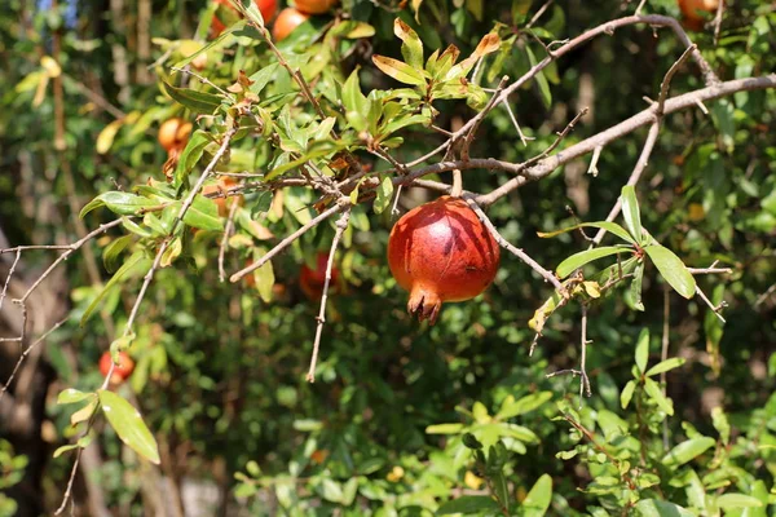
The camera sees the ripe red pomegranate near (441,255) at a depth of 88.8 cm.
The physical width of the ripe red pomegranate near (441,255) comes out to 7.9 cm.
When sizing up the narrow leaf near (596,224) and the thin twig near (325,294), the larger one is the thin twig.
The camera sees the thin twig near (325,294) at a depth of 85.7 cm.
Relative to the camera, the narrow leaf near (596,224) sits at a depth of 89.8 cm.
